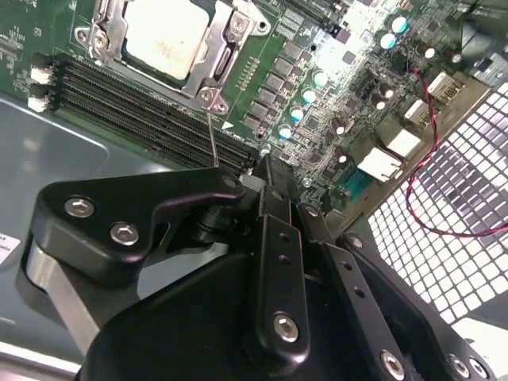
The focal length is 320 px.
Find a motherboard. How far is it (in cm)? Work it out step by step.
Position in the image: (305, 82)
Opposite edges: (28, 105), (447, 105)
Size in pixels = 447 - 28 = 419 px
Actual size ~ 26.2 cm
Depth = focal length * actual size / size in pixels = 320 * 26.2 / 419 = 20.0 cm
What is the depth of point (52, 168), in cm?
19.2
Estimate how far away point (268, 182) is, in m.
0.133
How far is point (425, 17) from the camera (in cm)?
17.5
